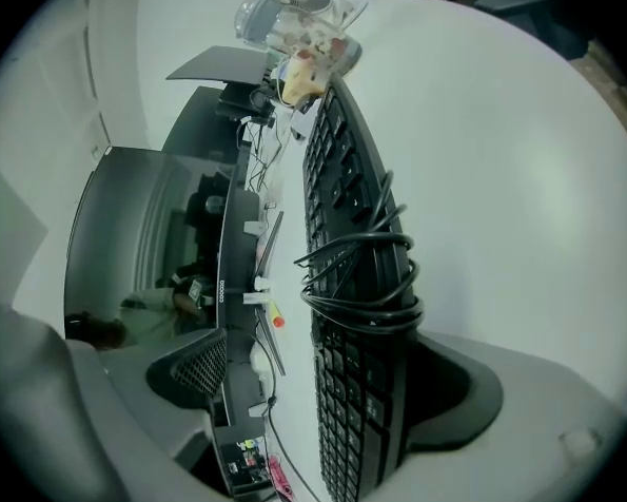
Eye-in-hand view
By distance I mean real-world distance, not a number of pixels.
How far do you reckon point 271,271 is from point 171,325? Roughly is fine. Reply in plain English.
It's about 24 cm.
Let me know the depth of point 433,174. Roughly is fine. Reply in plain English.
I'd estimate 9 cm.
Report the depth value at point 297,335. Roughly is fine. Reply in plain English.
Around 24 cm.
